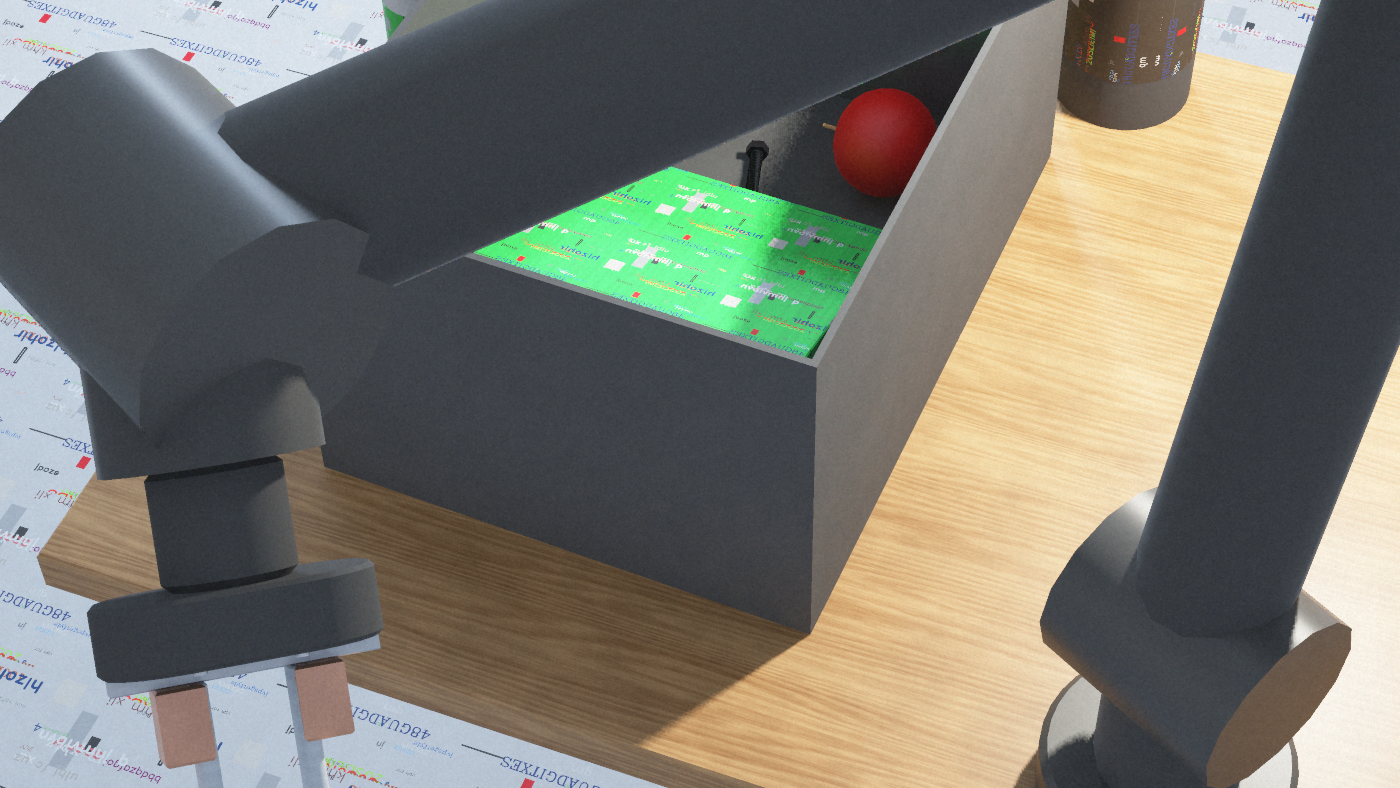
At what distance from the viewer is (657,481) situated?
139.5 cm

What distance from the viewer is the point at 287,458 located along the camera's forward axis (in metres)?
1.53

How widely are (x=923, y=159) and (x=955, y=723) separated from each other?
0.30m

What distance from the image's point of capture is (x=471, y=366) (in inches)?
54.70

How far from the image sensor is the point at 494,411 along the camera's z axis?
1411 millimetres

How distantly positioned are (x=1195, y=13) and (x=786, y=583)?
478 mm

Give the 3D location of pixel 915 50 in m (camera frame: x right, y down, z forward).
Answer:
(0.073, -0.116, 0.900)

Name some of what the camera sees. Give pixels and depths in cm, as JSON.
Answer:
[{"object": "bolt", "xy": [755, 163], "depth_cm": 165.7}]

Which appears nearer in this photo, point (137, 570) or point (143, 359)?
point (143, 359)

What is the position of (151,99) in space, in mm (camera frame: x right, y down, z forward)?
(-181, -97, 878)

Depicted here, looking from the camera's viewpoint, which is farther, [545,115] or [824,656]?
[824,656]

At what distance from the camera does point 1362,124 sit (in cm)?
102.1

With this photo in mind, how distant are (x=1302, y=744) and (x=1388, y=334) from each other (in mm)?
359

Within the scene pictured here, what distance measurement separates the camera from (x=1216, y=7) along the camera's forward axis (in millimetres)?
2769

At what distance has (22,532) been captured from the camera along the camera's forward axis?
234.8cm

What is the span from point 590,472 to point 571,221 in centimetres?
17.9

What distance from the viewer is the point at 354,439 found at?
1.49 m

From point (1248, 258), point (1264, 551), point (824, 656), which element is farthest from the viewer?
point (824, 656)
